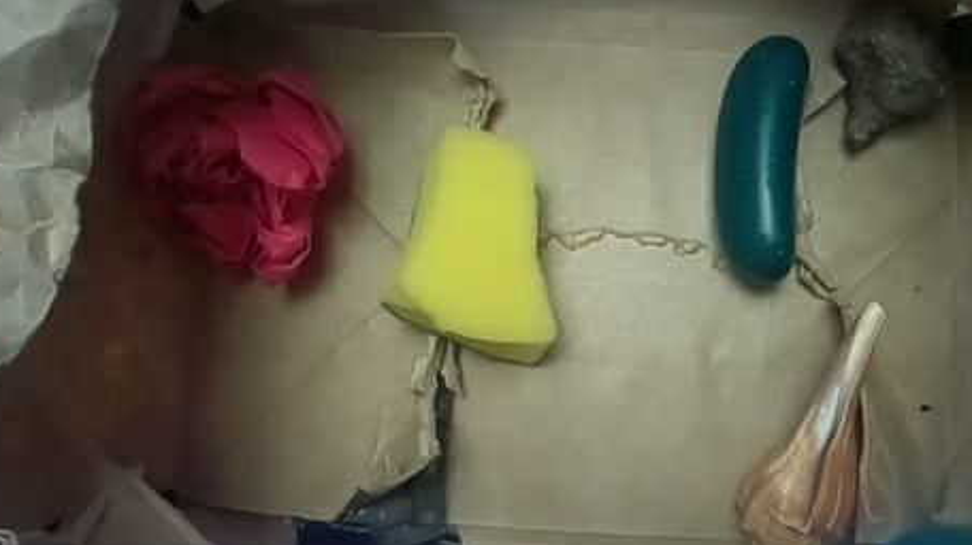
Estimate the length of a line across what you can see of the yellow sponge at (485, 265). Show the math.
Physical size: about 5.4 cm
Opposite edges: (462, 341), (522, 150)
Size in pixels = sqrt((522 - 462)^2 + (341 - 150)^2) = 200 px
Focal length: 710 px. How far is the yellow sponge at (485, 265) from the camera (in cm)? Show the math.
Distance = focal length * physical size / size in pixels = 710 * 5.4 / 200 = 19.2 cm
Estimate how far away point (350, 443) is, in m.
0.22
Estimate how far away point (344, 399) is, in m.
0.22
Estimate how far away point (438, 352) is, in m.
0.21
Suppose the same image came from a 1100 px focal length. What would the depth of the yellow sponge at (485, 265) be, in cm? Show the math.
Distance = focal length * physical size / size in pixels = 1100 * 5.4 / 200 = 29.7 cm
